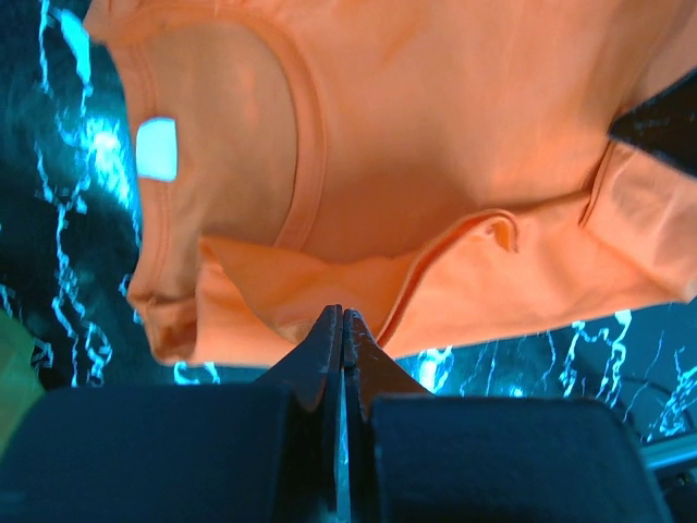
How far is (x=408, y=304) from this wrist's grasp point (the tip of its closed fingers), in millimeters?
107

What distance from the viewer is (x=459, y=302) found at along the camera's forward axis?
287mm

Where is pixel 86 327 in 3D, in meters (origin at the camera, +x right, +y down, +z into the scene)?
(-0.144, 0.034, 0.229)

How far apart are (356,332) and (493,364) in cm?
24.9

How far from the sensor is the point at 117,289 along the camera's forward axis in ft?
0.739

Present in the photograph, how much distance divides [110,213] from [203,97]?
73mm

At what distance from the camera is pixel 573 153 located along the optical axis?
268 millimetres

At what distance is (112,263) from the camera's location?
21.9 centimetres

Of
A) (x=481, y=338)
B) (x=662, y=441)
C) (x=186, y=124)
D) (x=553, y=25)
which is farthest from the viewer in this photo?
(x=662, y=441)

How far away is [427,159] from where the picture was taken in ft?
0.802

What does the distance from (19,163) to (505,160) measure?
0.835 ft

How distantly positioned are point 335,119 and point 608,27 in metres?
0.169

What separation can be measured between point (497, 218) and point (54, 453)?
25.1cm

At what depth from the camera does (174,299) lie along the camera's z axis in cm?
23.3

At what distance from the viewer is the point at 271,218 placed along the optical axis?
0.764 feet

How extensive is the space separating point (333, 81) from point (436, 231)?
0.352ft

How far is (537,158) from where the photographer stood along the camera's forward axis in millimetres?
264

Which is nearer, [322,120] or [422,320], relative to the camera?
[322,120]

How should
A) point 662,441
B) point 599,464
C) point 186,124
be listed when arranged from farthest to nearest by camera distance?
point 662,441, point 186,124, point 599,464

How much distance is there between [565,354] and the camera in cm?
35.3

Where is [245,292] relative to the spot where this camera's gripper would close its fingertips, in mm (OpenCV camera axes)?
(-51, -6, 64)

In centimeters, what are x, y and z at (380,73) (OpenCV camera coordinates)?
(1.6, -9.9, 21.7)

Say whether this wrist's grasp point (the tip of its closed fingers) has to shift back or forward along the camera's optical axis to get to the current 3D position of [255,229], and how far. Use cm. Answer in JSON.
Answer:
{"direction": "forward", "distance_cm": 8.4}

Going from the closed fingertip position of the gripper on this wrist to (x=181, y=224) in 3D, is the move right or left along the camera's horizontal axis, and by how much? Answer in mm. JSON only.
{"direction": "left", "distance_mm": 85}

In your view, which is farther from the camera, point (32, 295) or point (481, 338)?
point (481, 338)

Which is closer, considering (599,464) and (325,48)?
(599,464)

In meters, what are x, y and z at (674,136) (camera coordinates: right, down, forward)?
(0.176, -0.070, 0.227)
